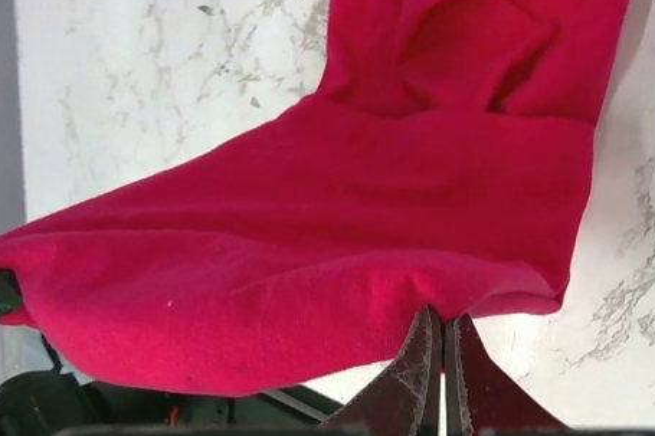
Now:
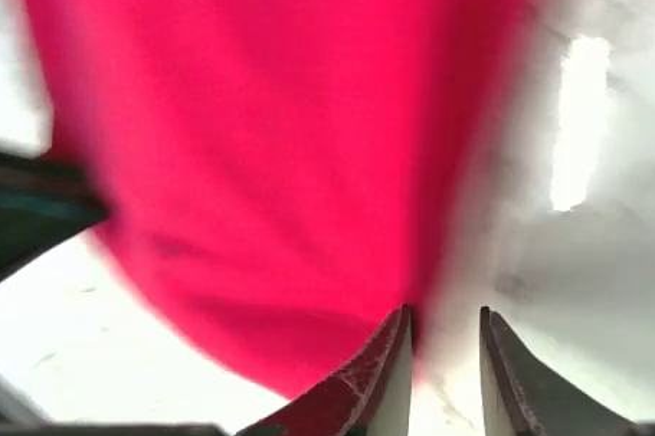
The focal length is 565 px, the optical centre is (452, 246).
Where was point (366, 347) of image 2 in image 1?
on the gripper
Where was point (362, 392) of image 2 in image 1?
on the gripper
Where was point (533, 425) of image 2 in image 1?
on the gripper
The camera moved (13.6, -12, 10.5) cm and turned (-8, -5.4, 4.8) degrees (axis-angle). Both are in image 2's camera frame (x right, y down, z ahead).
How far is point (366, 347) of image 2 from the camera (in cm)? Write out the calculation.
Same point in image 1: it moves with the camera, so can't triangulate
Depth by eye ≈ 11.6 cm
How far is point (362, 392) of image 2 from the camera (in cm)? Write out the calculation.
Same point in image 1: it moves with the camera, so can't triangulate
Depth by eye ≈ 9.1 cm
